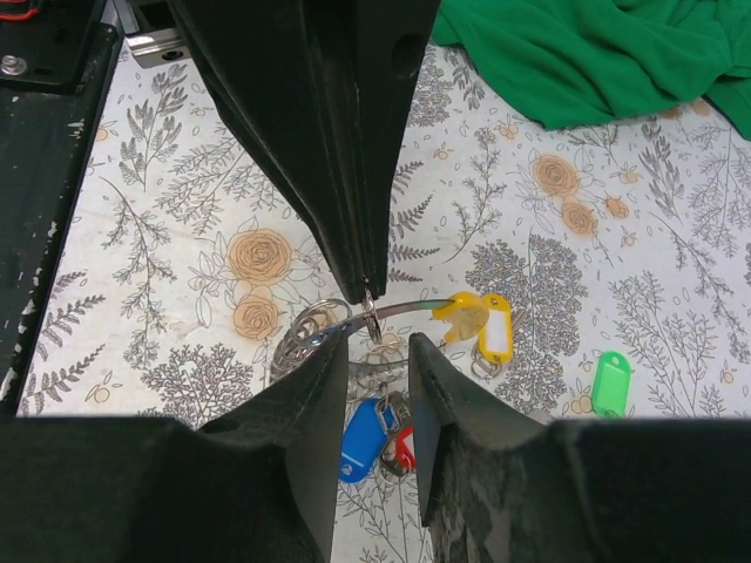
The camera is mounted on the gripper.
- So is the green cloth at (569, 61) left of the fingers, or right of them?
- Right for the green cloth at (569, 61).
- If the gripper moves 200 mm in the direction it points, is it still short of the green cloth at (569, 61), or not?
- Yep.
- From the jaws, how far left or right is the red-tagged key at (403, 452)?
- That's 14 mm to the right.
- How far forward must the end effector still travel before its fingertips draw level with the yellow tag at (496, 334)?
- Approx. 83 mm.
- How far sideways must you move the gripper to be aligned with the blue tag at (364, 440)?
- Just about 8 mm to the left.
- How far does the hand have to reach forward to get level with the blue tag at (364, 440)?
- Roughly 16 mm ahead of the tips.
- Before grasping the yellow tag at (496, 334), does the gripper need to go left?
- Nope.
